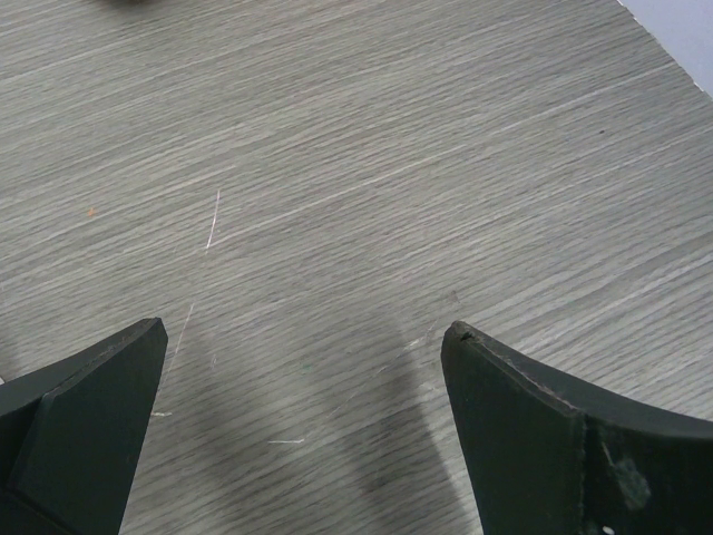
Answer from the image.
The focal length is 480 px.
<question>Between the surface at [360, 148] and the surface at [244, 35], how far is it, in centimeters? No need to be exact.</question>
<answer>9</answer>
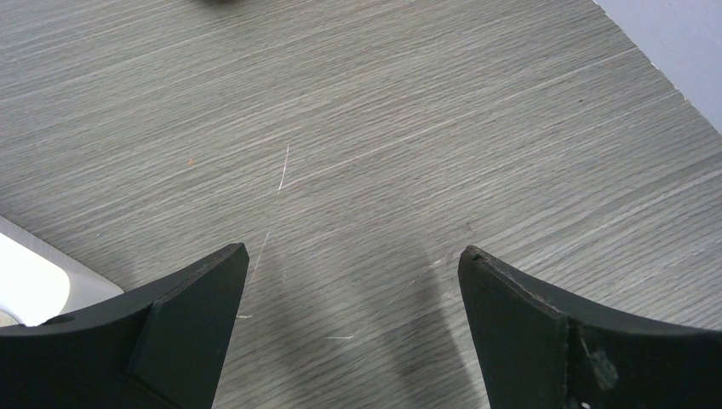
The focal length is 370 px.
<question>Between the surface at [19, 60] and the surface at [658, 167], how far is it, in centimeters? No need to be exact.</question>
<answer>40</answer>
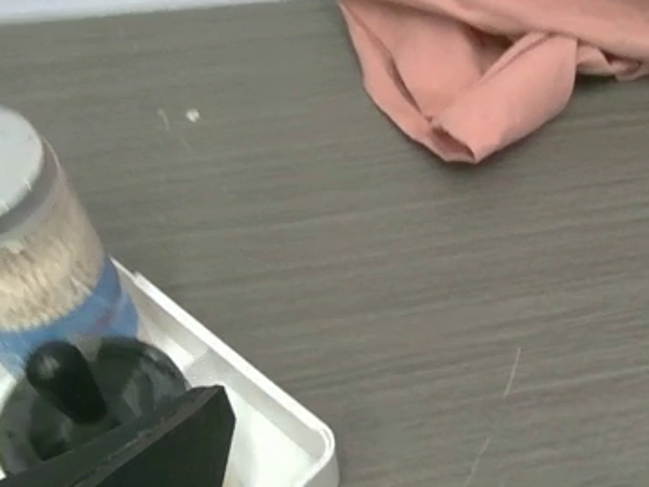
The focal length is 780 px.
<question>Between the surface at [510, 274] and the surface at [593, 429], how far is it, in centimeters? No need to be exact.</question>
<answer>10</answer>
